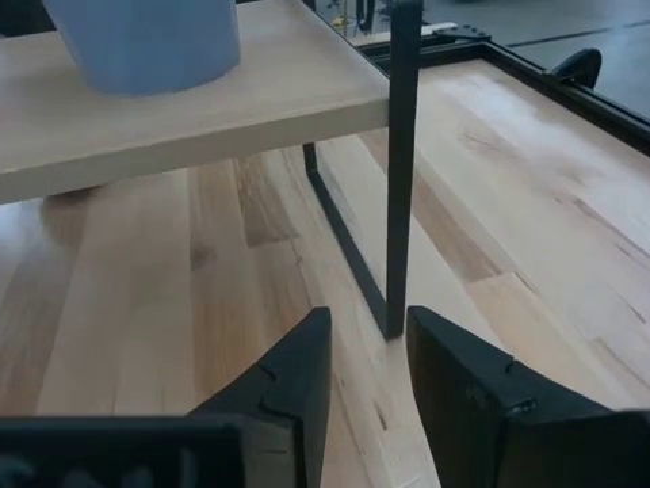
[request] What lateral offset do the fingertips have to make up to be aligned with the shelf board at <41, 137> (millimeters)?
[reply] left 118
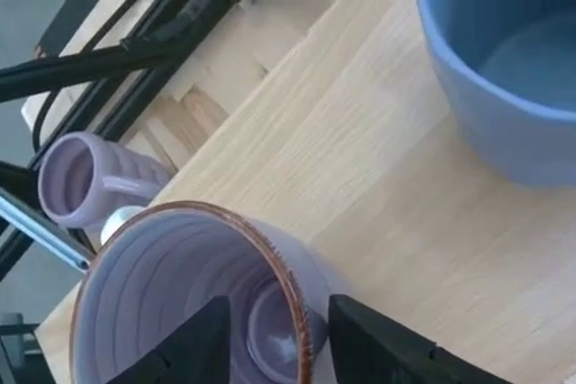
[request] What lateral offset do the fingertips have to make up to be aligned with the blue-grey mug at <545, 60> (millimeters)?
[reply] right 115
